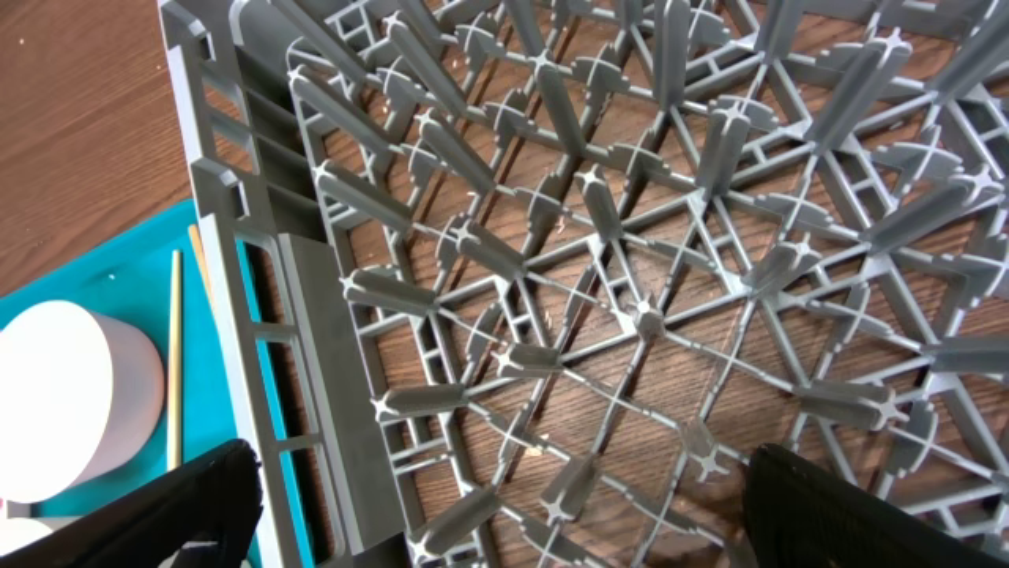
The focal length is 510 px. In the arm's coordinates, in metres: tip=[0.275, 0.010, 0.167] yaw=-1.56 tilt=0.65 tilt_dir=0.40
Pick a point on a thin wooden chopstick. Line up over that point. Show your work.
Thin wooden chopstick: pixel (177, 254)
Where the gripper would land: (594, 405)
Error right in the picture ≈ -0.287 m
Error up in the picture ≈ 0.095 m
Picture right, in the arm's axes = (cos(yaw), sin(yaw)) = (cos(-1.56), sin(-1.56)) = (0.011, -1.000)
Picture up, in the arm's axes = (-sin(yaw), cos(yaw)) = (1.000, 0.011)
Move = error right × picture right + error up × picture up = -0.287 × (0.011, -1.000) + 0.095 × (1.000, 0.011) = (0.092, 0.288) m
New position = tip + move = (0.275, 0.010) + (0.092, 0.288) = (0.367, 0.298) m
Length of the move = √(0.092² + 0.288²) = 0.302 m
Lined up before moving (within 0.02 m)? 0.302 ≥ 0.02, so no
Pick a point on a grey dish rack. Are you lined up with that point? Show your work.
Grey dish rack: pixel (260, 120)
Where the gripper would land: (594, 405)
Error right in the picture ≈ -0.187 m
Error up in the picture ≈ 0.162 m
Picture right, in the arm's axes = (cos(yaw), sin(yaw)) = (cos(-1.56), sin(-1.56)) = (0.011, -1.000)
Picture up, in the arm's axes = (-sin(yaw), cos(yaw)) = (1.000, 0.011)
Move = error right × picture right + error up × picture up = -0.187 × (0.011, -1.000) + 0.162 × (1.000, 0.011) = (0.160, 0.189) m
New position = tip + move = (0.275, 0.010) + (0.160, 0.189) = (0.435, 0.199) m
Length of the move = √(0.160² + 0.189²) = 0.248 m
Lined up (within 0.02 m)? 0.248 ≥ 0.02, so no
